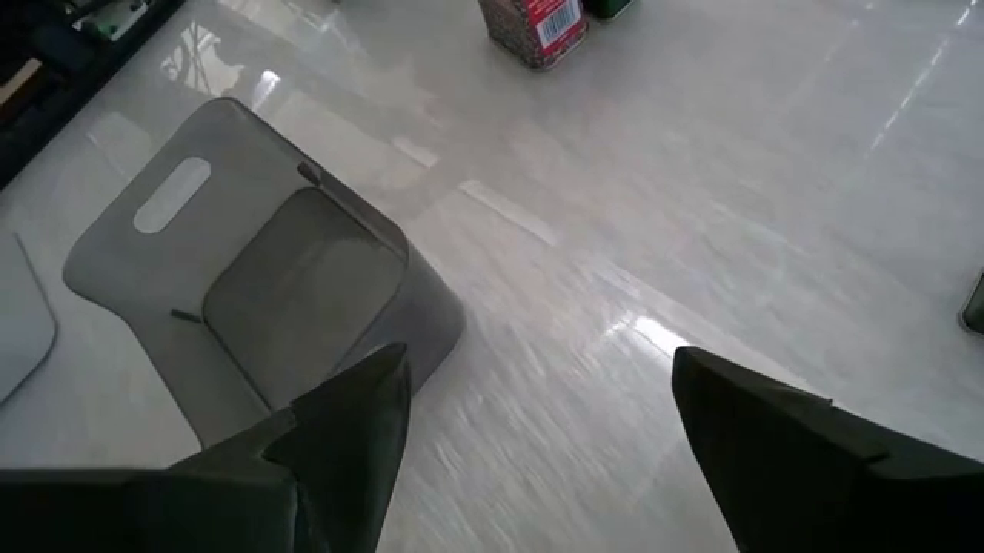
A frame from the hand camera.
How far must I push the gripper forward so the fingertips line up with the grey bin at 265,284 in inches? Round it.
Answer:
9 inches
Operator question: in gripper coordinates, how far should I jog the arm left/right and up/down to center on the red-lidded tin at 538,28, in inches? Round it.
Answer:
right by 1 inch and up by 4 inches
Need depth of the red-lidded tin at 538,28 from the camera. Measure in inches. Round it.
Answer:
12 inches
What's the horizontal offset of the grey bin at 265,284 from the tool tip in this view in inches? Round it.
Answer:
left by 6 inches
